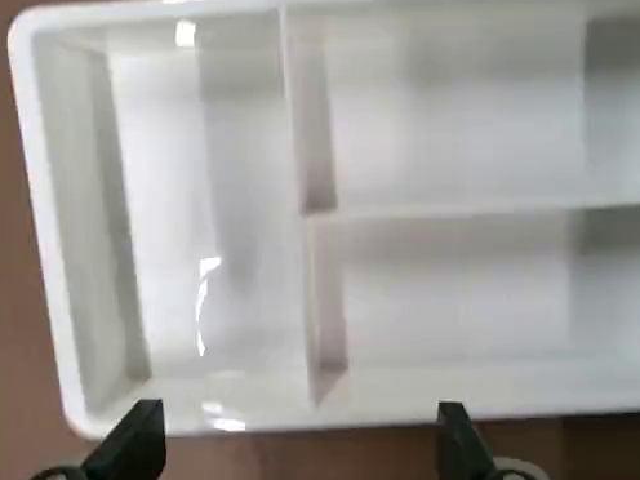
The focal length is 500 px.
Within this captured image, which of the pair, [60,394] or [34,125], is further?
[60,394]

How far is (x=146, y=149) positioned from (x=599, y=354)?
7.75 inches

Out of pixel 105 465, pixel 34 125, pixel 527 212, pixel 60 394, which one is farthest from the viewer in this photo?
pixel 60 394

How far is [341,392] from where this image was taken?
7.24 inches

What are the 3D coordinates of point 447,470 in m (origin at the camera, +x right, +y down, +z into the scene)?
(0.033, 0.059, 0.126)

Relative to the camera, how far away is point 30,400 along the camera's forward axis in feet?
0.705

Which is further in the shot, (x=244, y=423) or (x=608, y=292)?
(x=608, y=292)

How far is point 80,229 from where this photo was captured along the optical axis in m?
0.180

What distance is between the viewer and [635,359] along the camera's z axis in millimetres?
190

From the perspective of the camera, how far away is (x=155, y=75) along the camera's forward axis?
19.1cm

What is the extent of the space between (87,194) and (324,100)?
9.4 centimetres

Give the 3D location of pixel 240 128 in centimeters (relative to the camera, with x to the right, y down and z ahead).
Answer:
(-3.0, -4.3, 19.3)

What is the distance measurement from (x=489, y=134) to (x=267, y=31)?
0.296 ft

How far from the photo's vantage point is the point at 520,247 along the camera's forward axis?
19.4 centimetres

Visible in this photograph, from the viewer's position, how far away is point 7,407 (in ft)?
0.708

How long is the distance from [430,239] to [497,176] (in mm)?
35

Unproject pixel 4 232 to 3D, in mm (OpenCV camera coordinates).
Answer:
(-128, -3, 205)

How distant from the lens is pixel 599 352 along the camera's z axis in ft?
0.646

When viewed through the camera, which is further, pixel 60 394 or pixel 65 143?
pixel 60 394

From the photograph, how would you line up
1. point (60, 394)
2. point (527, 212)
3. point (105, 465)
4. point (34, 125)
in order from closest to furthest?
point (105, 465) → point (34, 125) → point (527, 212) → point (60, 394)

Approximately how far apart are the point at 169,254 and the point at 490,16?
15.1 cm

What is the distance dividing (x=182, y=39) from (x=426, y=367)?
0.515ft

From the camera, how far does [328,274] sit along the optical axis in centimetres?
19.8
